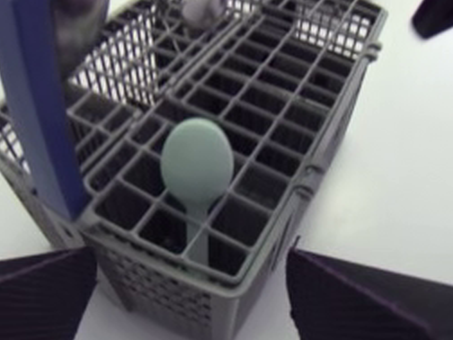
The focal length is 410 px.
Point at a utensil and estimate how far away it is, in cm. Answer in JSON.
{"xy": [196, 164], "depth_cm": 13.2}
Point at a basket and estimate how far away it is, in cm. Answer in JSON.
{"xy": [265, 74], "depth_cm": 19.8}
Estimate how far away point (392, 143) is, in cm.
32.6
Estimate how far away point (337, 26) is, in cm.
23.0
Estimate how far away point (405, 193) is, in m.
0.292
